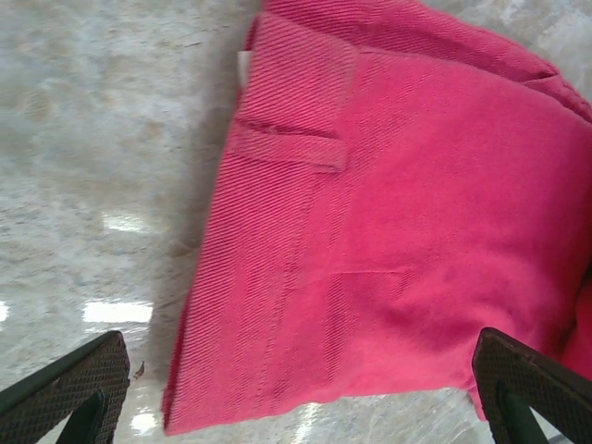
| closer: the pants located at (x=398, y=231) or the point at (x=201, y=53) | point at (x=201, y=53) |
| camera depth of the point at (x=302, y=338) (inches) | 7.0 |
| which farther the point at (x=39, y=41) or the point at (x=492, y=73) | point at (x=492, y=73) |
